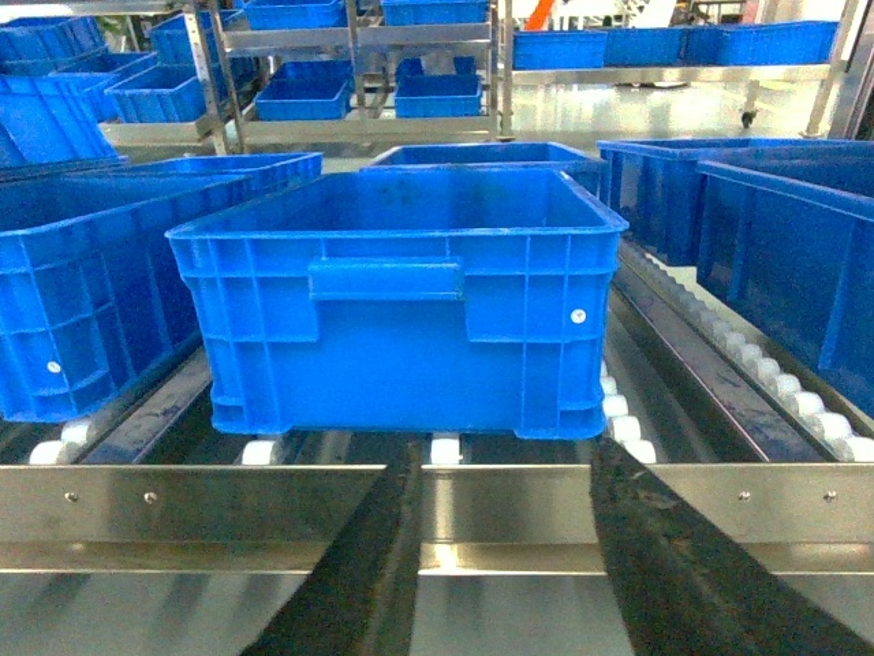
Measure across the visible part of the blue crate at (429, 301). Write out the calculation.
Real size ≈ 29.0 cm
Edges: (194, 298), (605, 304)
Size in the image = √((605 − 194)² + (304 − 298)²) = 411 px
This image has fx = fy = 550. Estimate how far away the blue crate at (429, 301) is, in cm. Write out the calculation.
Distance = focal length × real size ÷ size in the image = 550 × 29.0 ÷ 411 = 38.8 cm
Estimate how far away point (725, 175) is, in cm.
66.8
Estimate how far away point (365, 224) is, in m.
0.775
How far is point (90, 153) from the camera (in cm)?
110.8
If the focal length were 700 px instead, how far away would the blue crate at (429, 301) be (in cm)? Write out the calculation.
Distance = focal length × real size ÷ size in the image = 700 × 29.0 ÷ 411 = 49.4 cm
